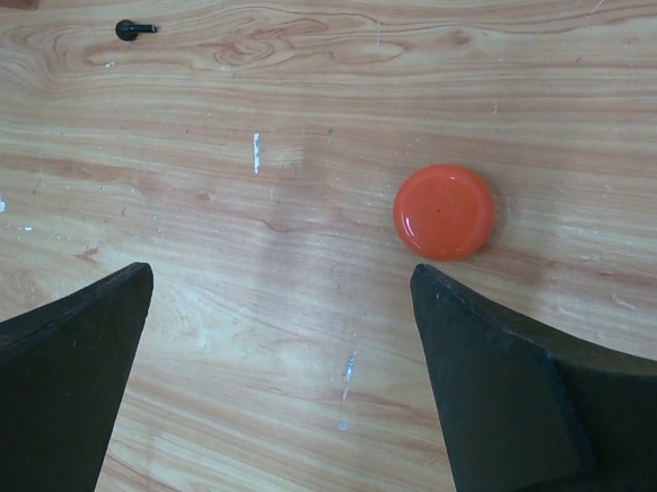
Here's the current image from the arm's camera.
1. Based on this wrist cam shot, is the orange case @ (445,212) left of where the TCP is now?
no
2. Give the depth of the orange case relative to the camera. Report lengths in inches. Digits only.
8.4
